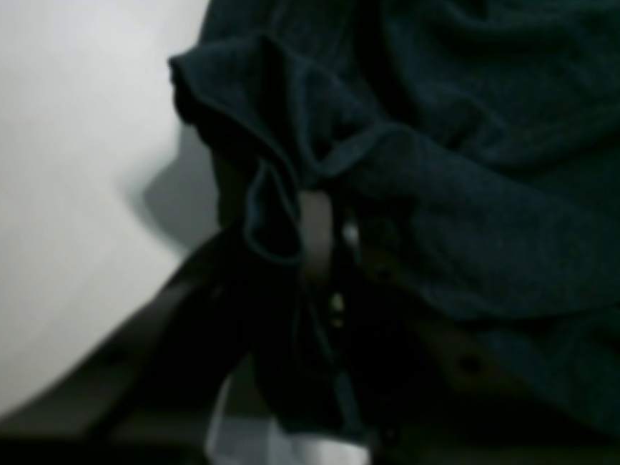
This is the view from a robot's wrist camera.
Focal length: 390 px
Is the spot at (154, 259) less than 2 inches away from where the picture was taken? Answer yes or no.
No.
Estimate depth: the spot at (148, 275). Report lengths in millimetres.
116
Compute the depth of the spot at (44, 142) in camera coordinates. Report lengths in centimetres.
11.7
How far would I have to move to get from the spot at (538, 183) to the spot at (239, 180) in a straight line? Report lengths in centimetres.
10.5
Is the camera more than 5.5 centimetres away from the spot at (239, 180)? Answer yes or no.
Yes.
